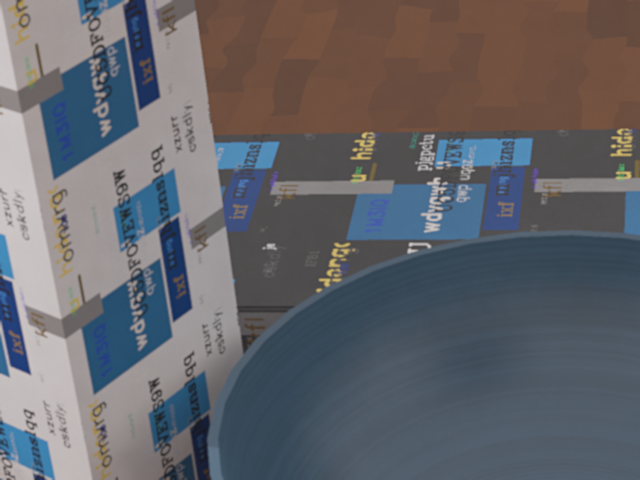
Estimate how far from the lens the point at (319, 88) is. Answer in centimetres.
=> approximately 90.5 centimeters
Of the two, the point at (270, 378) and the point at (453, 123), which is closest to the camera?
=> the point at (270, 378)
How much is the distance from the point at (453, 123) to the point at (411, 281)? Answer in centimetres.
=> approximately 21.9 centimeters
